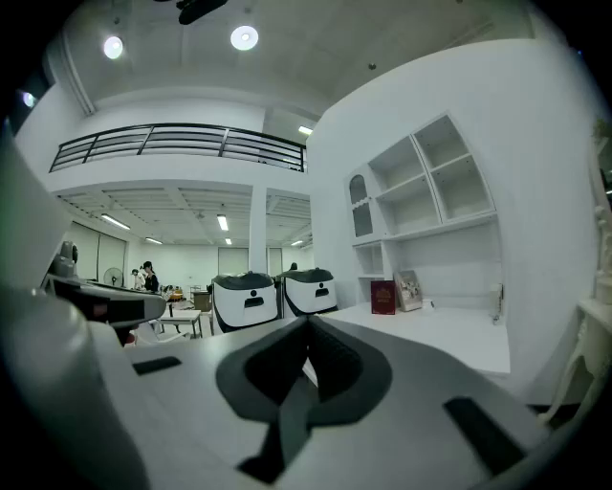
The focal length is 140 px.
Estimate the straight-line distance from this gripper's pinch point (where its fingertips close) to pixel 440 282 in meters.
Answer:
1.147

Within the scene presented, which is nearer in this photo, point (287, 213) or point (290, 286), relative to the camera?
point (290, 286)

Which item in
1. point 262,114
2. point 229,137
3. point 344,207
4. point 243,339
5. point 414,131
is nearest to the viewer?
point 243,339

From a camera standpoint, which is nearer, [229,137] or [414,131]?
[414,131]

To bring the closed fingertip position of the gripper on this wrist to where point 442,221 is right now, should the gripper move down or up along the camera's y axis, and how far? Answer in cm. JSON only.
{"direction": "up", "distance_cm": 17.0}

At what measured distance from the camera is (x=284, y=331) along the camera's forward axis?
81mm

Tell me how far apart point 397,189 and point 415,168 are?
295 mm

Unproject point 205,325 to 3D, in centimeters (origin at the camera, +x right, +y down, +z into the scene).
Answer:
(-243.3, 194.9, 270.2)

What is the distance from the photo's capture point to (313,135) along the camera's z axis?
253.6cm

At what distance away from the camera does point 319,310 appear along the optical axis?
54.84 inches

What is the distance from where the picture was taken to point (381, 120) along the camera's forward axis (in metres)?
1.110

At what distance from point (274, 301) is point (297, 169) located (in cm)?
250.4

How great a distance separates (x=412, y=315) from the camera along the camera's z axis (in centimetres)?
74.0

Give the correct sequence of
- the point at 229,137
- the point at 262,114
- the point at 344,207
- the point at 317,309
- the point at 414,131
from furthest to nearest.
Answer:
the point at 262,114 → the point at 229,137 → the point at 344,207 → the point at 317,309 → the point at 414,131

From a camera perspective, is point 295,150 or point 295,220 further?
point 295,220

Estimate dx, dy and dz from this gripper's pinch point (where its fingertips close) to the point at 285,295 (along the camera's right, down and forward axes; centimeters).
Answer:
(-24.3, 51.5, 140.7)

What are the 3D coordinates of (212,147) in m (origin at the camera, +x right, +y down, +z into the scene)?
(-1.722, -1.720, 2.041)

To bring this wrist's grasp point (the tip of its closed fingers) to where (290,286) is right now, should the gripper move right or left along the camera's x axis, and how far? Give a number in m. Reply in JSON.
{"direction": "left", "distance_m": 0.184}

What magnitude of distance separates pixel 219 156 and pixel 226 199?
3.309ft

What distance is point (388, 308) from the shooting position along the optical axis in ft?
2.755

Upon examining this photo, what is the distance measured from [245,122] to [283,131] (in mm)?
1119

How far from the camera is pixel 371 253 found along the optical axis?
4.251 ft

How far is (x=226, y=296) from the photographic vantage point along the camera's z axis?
1.035 meters

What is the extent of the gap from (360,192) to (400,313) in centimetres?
96.0

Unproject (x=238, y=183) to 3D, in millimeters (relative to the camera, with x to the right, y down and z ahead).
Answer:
(-1072, -922, 2001)

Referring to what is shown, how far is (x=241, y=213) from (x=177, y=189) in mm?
1692

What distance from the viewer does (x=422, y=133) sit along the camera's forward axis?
0.662 meters
